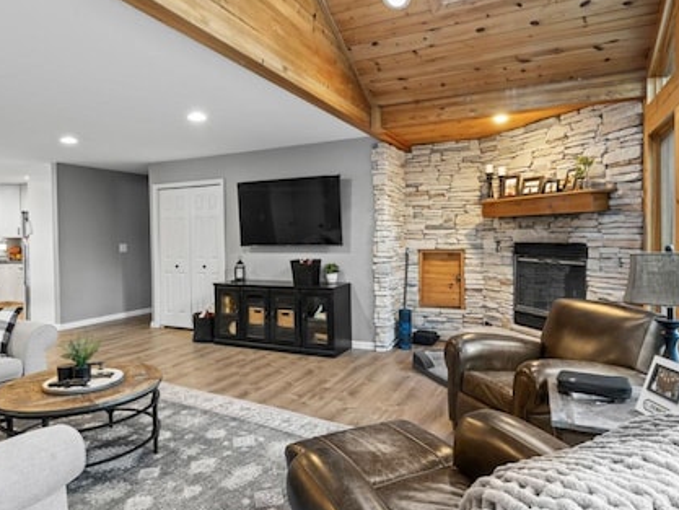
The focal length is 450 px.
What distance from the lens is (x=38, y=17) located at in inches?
79.9

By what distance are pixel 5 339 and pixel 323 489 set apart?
292 centimetres

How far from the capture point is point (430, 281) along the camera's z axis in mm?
5330

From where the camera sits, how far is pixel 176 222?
5.95 m

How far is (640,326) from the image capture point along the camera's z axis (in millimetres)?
2385

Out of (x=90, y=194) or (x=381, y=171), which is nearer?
(x=381, y=171)

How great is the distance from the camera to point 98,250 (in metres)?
6.33

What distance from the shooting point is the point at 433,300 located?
5.32m

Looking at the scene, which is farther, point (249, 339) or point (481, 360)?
point (249, 339)

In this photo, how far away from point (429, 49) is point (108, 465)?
146 inches

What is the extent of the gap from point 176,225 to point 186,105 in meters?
2.78

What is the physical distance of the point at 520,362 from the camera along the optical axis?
270 centimetres

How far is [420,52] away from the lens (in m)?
3.76

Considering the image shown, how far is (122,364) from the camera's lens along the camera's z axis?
109 inches

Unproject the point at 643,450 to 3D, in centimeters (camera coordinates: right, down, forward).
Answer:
(51, 33, 80)

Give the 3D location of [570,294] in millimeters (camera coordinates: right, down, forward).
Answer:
(2090, 347, 4187)

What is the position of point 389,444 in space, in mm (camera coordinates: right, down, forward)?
(180, 688, 1665)

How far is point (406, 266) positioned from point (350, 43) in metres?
2.58

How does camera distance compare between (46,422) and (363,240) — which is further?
(363,240)

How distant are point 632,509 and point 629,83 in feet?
12.6

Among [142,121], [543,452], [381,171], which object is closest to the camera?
[543,452]

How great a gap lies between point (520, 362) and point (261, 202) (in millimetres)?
3456

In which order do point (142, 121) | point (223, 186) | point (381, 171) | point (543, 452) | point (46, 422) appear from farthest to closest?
point (223, 186) > point (381, 171) > point (142, 121) > point (46, 422) > point (543, 452)
